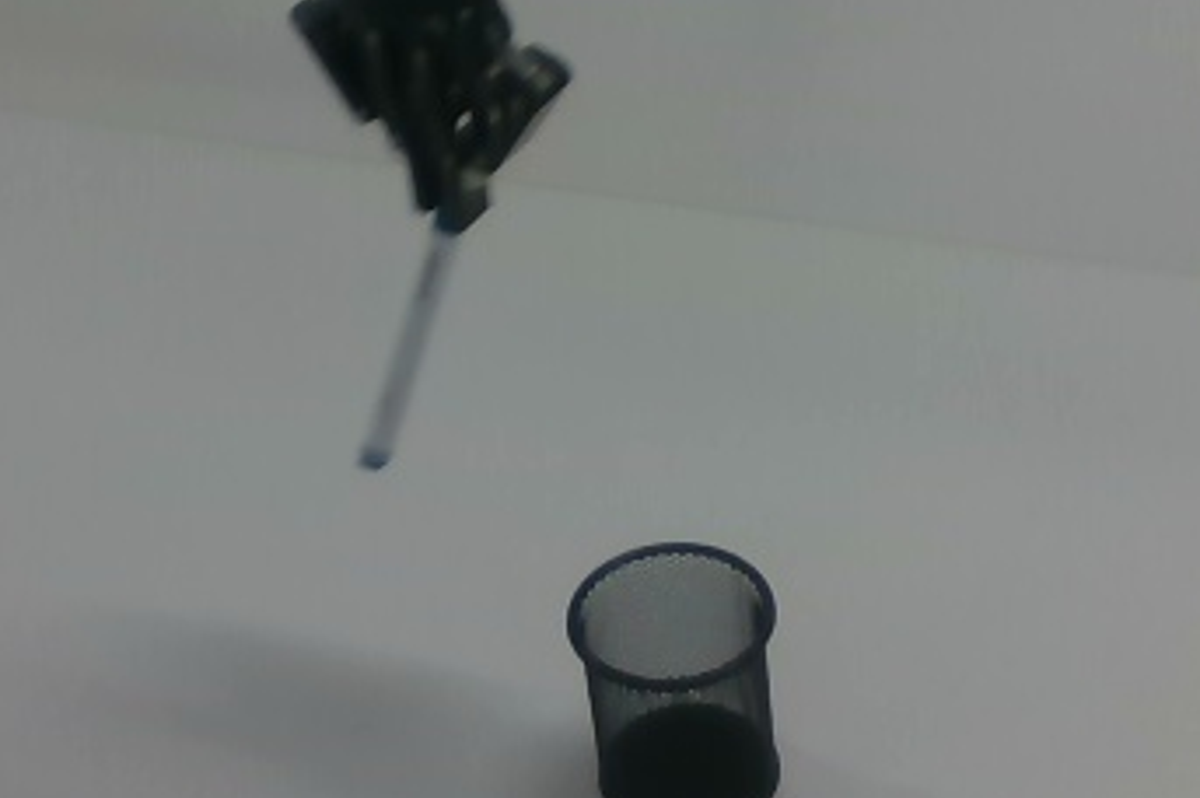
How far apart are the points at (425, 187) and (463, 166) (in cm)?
3.3
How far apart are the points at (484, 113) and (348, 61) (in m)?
0.064
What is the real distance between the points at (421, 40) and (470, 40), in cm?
2.4
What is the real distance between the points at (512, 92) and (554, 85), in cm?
1.9
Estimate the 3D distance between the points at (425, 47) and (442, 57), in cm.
1.0
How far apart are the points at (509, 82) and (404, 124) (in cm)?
6.8
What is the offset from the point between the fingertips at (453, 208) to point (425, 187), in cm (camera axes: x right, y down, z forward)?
-1.2, -0.9, -1.0
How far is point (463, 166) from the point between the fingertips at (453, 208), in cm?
4.1
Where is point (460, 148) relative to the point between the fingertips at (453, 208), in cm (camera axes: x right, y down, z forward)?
0.3, -2.3, -4.9
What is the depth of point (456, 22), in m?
0.838
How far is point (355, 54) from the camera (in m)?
0.909
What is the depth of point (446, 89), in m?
0.867
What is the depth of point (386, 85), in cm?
88.4
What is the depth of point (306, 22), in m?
0.901
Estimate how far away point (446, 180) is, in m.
0.910
